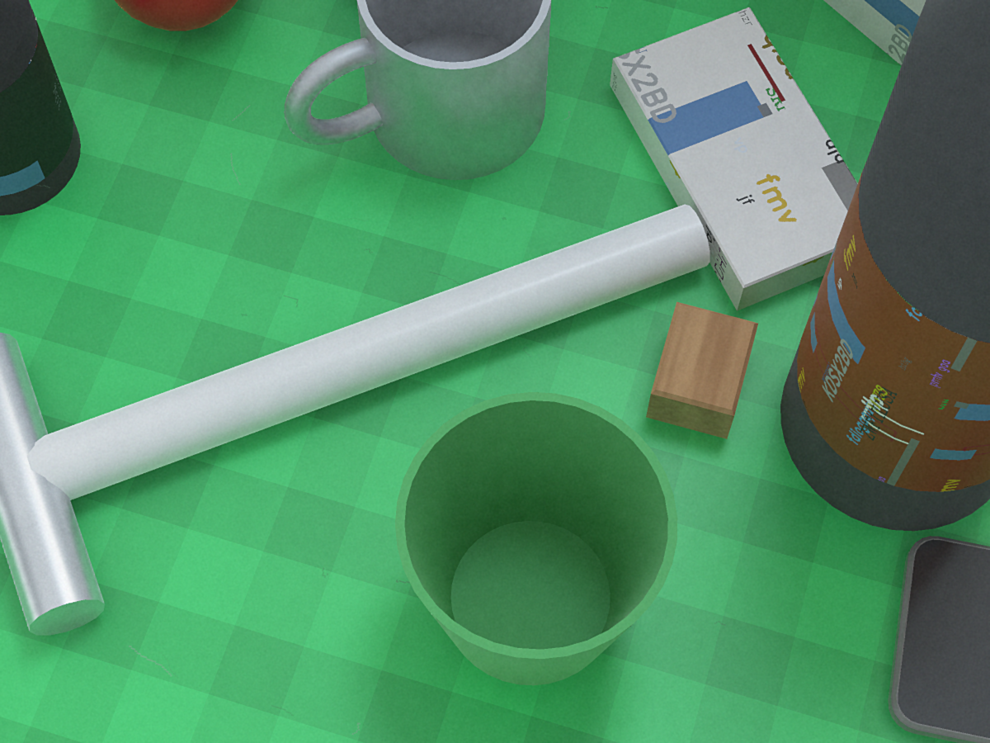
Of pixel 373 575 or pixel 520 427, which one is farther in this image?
pixel 373 575

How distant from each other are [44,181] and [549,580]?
0.250 m

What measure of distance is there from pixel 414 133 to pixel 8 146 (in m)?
0.151

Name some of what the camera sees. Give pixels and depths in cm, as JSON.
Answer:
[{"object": "cup", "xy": [535, 532], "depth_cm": 65.2}, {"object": "mug", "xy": [437, 97], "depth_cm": 66.5}]

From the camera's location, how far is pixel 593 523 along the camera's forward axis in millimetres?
638

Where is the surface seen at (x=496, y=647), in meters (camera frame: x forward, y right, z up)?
(0.555, 0.000, -0.085)

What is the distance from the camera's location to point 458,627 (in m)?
0.558

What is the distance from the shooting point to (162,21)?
2.358 feet

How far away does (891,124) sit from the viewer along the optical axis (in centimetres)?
49.3

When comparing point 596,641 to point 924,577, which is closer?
point 596,641

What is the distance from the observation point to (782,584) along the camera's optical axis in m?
0.649

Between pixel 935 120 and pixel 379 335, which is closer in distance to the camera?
pixel 935 120

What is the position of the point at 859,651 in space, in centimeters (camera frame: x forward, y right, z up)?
(63.9, 12.8, -9.9)

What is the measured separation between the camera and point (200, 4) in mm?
713

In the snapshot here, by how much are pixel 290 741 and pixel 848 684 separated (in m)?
0.195

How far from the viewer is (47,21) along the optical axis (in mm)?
749

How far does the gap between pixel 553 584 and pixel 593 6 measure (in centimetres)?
25.3

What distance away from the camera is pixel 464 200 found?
2.344 ft
